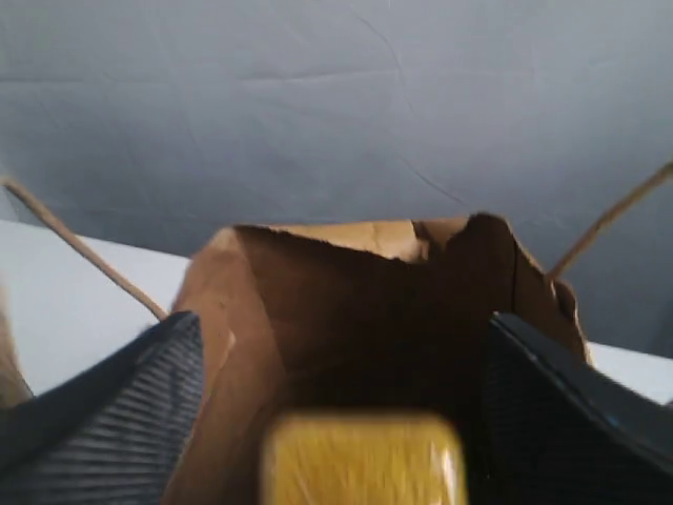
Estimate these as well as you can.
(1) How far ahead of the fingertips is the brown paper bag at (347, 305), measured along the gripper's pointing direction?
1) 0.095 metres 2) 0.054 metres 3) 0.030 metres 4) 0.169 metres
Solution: 4
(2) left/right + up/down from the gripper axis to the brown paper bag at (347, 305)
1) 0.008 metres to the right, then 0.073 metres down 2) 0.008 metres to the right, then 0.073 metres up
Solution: 1
